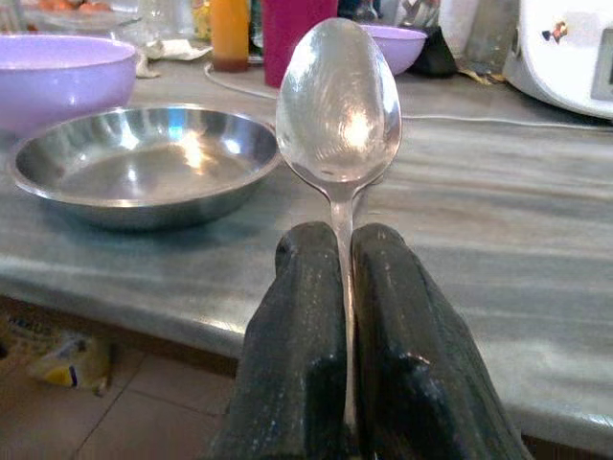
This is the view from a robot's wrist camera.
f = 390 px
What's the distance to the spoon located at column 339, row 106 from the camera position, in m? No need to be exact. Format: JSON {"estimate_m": 0.13}
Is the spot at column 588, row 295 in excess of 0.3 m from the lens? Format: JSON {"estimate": false}
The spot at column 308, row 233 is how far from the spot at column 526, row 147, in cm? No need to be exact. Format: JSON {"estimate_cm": 36}
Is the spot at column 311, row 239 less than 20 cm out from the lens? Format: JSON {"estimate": true}
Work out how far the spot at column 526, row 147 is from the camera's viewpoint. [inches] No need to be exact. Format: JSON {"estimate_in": 15}
